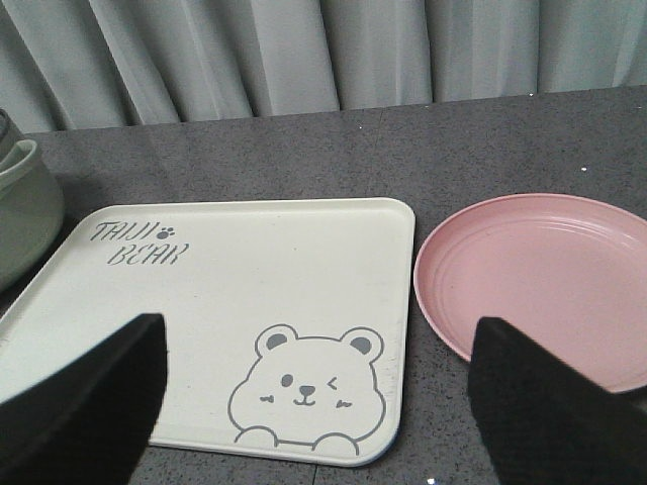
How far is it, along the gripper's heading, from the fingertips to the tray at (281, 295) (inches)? The tray at (281, 295) is 11.6 inches ahead.
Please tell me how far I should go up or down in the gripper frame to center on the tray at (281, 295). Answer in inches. The up/down offset of the tray at (281, 295) from the tool axis, in gripper coordinates, is 5.8 inches down.
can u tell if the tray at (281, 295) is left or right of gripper Confirmed: left.
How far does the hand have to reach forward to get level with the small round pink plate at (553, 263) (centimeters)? Estimated 27.4 centimeters.
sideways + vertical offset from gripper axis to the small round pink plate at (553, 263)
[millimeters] Move the gripper 193 millimeters right and 106 millimeters down.
